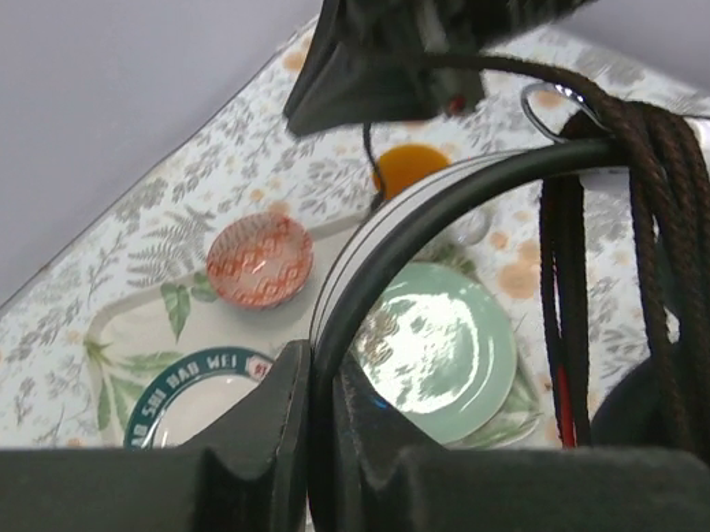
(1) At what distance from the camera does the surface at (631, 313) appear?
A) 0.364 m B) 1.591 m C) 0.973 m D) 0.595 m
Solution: D) 0.595 m
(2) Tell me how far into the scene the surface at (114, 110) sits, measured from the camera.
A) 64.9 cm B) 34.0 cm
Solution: A) 64.9 cm
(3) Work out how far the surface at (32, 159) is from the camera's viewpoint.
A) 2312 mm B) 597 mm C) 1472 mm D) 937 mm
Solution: B) 597 mm
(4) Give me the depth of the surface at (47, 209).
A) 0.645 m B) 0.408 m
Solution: A) 0.645 m
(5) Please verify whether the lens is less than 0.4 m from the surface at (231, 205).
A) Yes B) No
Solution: B) No
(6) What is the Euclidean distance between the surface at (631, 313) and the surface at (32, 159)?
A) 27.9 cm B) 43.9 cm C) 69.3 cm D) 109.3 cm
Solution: C) 69.3 cm
